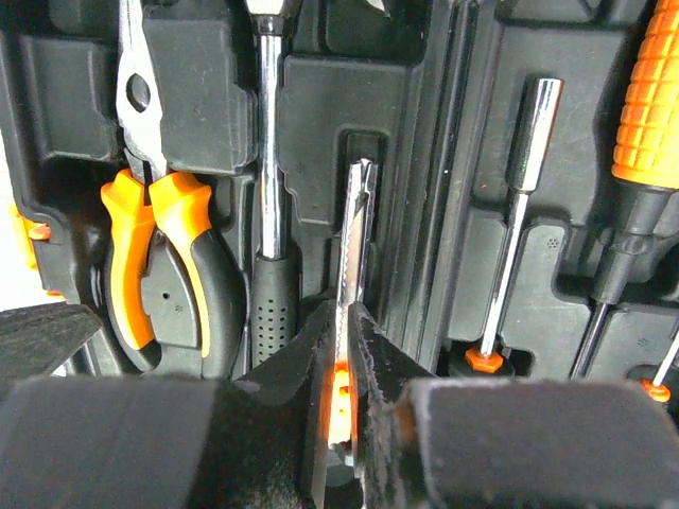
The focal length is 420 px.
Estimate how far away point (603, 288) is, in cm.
14.0
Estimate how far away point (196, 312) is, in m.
0.177
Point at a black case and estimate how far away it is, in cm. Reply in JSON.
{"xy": [414, 89], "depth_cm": 12.1}
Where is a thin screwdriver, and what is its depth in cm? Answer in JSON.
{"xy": [538, 111], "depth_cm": 12.3}
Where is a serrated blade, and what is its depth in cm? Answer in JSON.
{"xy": [359, 209], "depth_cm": 14.2}
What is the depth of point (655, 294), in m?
0.144
